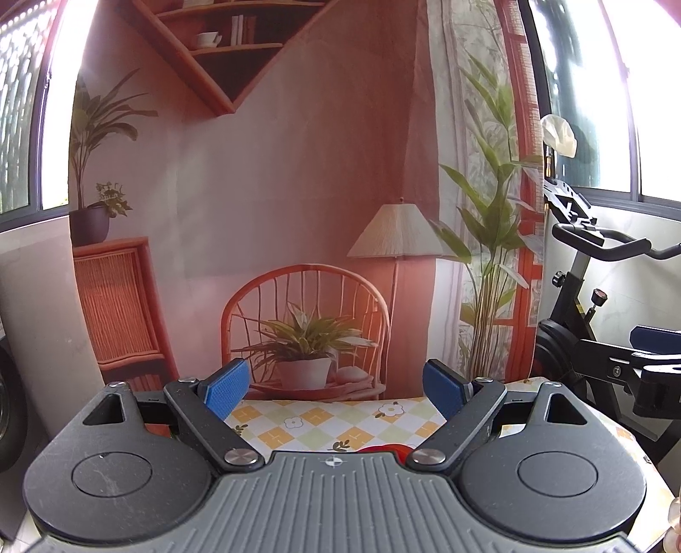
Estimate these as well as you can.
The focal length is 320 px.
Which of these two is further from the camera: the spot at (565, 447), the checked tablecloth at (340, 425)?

the checked tablecloth at (340, 425)

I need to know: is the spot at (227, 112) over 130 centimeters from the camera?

no

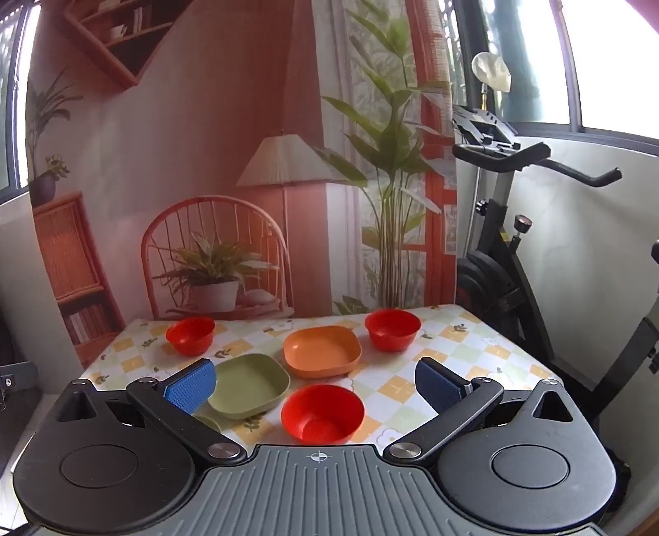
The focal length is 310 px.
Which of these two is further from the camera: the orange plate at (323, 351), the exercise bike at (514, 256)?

the exercise bike

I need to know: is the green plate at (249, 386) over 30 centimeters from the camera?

yes

